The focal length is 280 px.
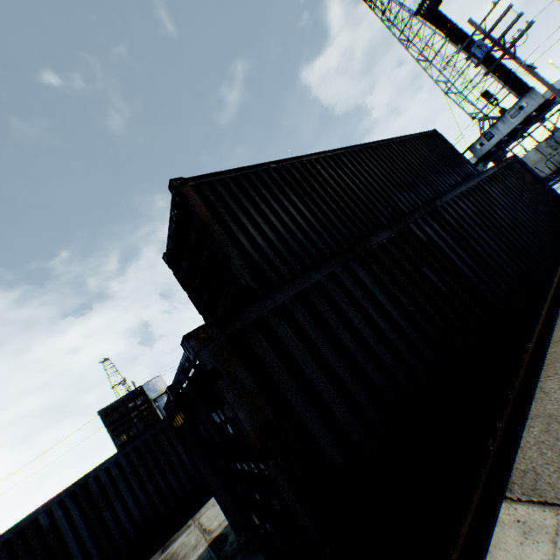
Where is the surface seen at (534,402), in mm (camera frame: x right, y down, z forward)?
(3259, 1565, 3590)

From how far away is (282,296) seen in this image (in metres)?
2.99

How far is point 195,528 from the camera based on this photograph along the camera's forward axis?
7.67 metres

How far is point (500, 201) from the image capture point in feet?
22.5

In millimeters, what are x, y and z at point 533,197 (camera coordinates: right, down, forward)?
(7336, -2395, 8109)

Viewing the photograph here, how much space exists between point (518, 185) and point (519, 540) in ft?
29.4

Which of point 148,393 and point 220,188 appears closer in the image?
point 220,188

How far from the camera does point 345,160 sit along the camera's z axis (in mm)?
7891

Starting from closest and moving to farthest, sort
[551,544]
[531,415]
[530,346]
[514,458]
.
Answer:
[551,544]
[514,458]
[531,415]
[530,346]

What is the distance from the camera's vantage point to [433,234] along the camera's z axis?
4867 millimetres

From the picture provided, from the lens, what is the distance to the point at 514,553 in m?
2.30

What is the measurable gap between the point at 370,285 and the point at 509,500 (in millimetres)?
2477

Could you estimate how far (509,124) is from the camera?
2911 centimetres

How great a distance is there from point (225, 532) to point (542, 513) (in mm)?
6305

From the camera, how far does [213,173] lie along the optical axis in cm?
559

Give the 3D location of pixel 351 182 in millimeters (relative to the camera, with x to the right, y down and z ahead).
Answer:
(1905, -2606, 7480)

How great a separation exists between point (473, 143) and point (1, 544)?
44.2m

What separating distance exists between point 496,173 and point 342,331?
8.02 metres

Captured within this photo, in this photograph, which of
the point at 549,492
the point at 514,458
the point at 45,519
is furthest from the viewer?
the point at 45,519

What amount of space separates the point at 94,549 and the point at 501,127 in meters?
43.1

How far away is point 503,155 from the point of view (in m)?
38.4

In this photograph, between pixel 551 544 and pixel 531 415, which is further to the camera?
pixel 531 415

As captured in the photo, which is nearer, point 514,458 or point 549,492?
point 549,492
